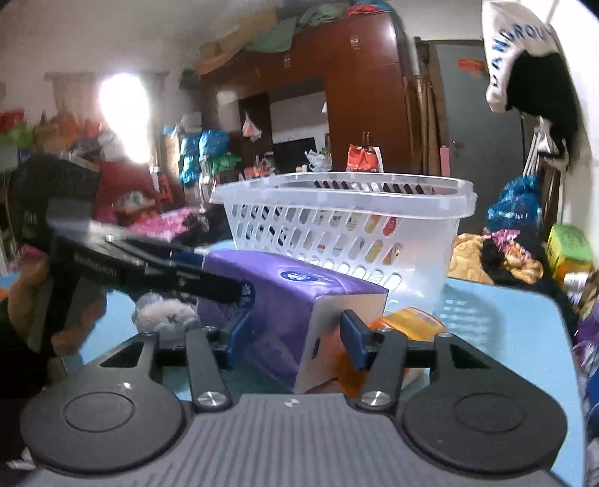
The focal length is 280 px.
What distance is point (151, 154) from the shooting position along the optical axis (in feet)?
10.533

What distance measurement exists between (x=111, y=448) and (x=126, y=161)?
11.153ft

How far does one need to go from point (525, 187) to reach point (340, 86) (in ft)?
6.024

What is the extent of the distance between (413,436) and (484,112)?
276.3 cm

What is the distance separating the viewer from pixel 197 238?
133.1cm

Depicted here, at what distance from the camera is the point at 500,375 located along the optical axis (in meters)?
0.055

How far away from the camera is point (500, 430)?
0.035m

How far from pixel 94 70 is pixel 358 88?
319.8 cm

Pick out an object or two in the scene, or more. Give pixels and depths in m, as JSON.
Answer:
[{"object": "tissue pack", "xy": [285, 300], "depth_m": 0.155}]

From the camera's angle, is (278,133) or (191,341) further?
(278,133)

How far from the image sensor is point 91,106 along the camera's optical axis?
93.39 inches

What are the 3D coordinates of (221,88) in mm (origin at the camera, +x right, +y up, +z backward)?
(-954, 2055, -3047)

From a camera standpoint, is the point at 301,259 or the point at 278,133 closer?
the point at 301,259

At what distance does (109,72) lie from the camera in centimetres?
243.7

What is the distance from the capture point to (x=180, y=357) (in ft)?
0.289

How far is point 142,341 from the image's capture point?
0.275 ft

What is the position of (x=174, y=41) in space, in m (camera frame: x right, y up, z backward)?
(-1.835, 3.142, -3.029)

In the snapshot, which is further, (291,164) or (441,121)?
(291,164)
